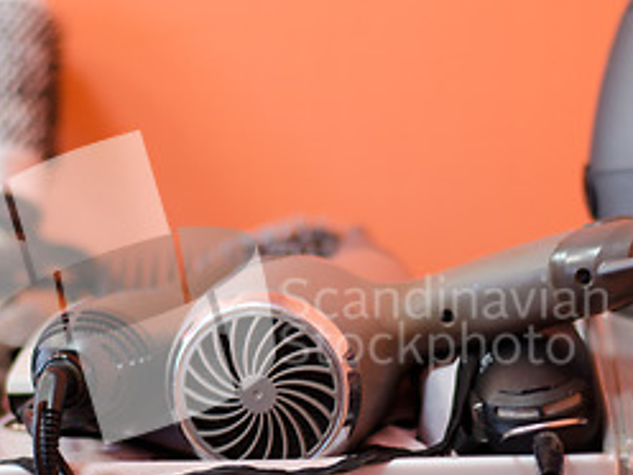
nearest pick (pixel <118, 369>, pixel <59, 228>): pixel <118, 369>
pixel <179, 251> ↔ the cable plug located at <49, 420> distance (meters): 0.187
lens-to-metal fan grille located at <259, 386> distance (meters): 0.747
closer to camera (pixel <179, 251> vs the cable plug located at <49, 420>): cable plug located at <49, 420>
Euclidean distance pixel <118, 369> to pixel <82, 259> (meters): 0.149
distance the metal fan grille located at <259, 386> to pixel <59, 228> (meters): 0.208
